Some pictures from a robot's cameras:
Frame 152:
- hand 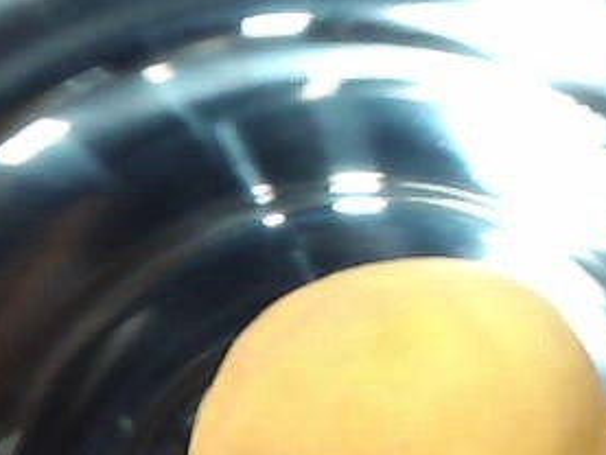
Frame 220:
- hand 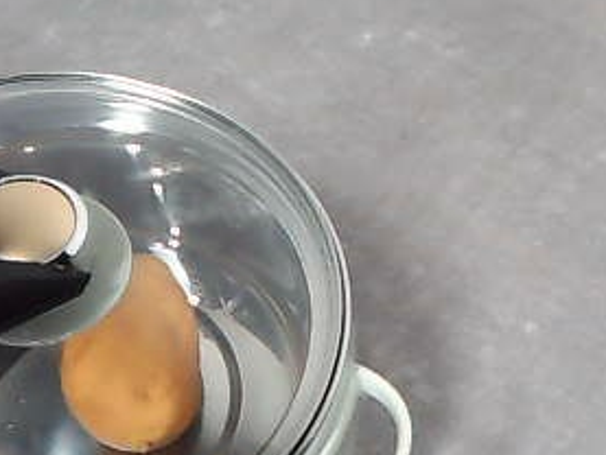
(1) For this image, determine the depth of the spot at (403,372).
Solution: 54.2 cm
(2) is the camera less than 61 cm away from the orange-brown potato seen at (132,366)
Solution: Yes
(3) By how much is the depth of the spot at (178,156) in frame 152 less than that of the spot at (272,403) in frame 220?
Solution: 23.2 cm
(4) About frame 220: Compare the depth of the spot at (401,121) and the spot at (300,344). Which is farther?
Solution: The spot at (401,121)
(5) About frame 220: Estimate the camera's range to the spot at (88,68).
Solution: 67.3 cm
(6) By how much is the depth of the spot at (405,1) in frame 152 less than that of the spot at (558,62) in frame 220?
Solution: 47.5 cm
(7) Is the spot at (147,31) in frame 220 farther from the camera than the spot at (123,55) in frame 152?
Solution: Yes
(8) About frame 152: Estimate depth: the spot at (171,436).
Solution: 26.3 cm
